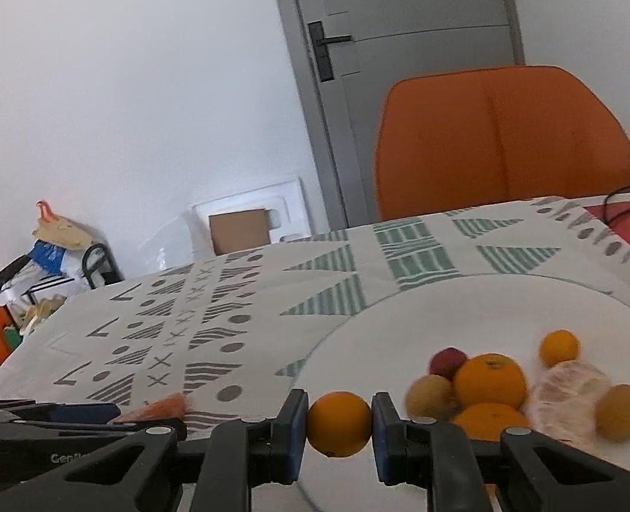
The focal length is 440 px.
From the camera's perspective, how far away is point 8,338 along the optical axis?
1855 mm

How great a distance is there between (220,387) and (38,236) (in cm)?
182.8

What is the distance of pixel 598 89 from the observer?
3.301 feet

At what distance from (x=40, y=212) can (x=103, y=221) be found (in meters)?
0.331

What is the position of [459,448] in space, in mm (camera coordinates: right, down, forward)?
(29, 38, 78)

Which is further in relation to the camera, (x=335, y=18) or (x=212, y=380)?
(x=335, y=18)

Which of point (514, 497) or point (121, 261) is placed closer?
point (514, 497)

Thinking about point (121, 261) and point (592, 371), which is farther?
point (121, 261)

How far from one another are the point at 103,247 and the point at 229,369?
174.4cm

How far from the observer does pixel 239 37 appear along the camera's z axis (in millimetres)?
1498

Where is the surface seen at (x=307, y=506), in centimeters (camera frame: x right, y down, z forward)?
(-0.5, 12.2, 19.0)

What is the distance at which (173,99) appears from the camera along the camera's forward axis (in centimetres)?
160.0

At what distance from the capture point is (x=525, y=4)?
1.283m

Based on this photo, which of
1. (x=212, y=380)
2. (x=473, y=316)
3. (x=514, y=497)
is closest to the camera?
(x=514, y=497)

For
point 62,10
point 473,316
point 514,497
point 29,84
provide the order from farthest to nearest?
point 29,84 → point 62,10 → point 473,316 → point 514,497

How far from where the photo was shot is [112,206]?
1.775m

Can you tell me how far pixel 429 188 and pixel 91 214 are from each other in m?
1.627

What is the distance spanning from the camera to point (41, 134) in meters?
1.647

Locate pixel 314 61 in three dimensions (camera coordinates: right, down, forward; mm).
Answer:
(-10, -724, 1515)

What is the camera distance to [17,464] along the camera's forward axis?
0.476 feet

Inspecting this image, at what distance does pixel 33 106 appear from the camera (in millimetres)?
1596

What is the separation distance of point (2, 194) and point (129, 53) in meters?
0.955

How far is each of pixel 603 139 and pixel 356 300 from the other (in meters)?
0.580
